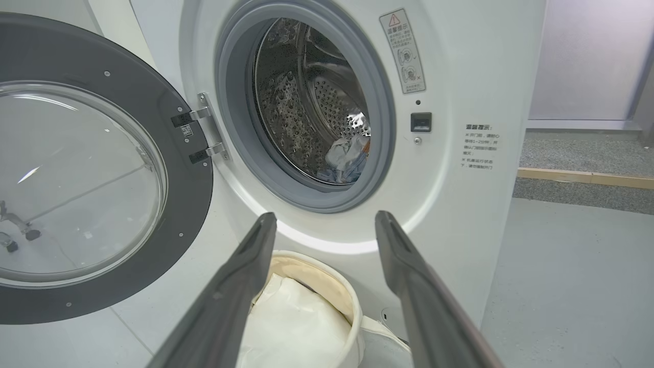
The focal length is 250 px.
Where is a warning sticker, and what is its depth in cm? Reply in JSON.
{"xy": [482, 142], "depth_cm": 23.0}
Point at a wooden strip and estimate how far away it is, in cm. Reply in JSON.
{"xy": [562, 175], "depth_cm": 68.1}
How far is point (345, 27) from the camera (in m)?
0.257
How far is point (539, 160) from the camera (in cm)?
73.6
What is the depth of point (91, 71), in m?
0.343
